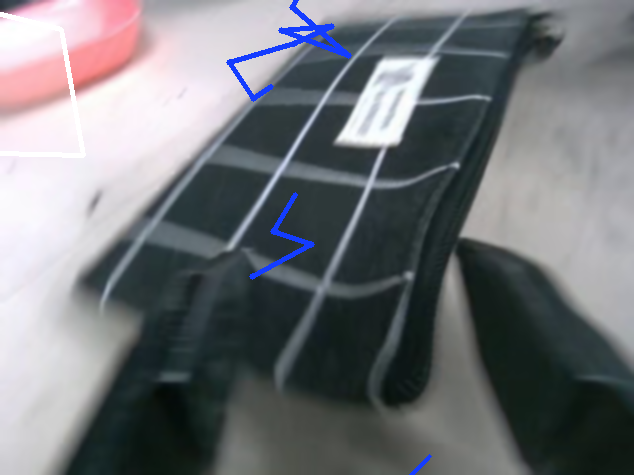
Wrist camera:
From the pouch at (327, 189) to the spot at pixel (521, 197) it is 7 cm.
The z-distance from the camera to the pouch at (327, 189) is 13 cm.
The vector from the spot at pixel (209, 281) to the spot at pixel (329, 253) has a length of 4 cm.
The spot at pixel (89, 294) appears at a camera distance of 13 cm.
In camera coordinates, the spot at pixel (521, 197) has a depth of 14 cm.
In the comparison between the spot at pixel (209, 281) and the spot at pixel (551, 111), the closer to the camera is the spot at pixel (209, 281).
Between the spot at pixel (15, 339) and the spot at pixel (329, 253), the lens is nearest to the spot at pixel (329, 253).
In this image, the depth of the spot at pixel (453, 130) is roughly 13 cm.
